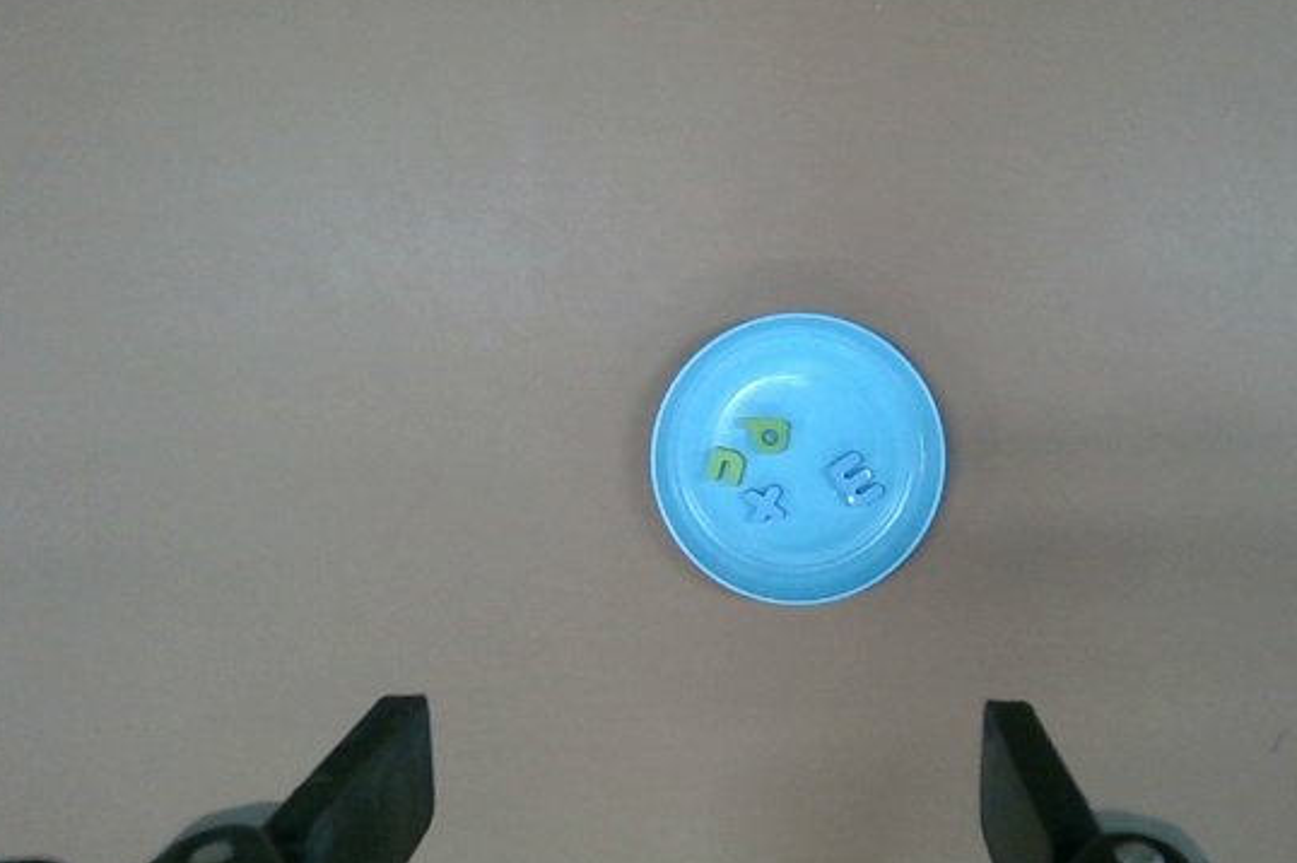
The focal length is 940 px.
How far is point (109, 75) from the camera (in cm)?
63.1
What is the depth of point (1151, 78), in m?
0.640
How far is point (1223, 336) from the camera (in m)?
0.655
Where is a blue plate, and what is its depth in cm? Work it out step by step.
Pixel: (808, 555)
Edges: (649, 459), (946, 459)
Size in the image = 946 − 649 = 297 px
Physical size ≈ 20.1 cm
Depth = focal length × physical size / size in the image = 940 × 20.1 / 297 = 63.6 cm
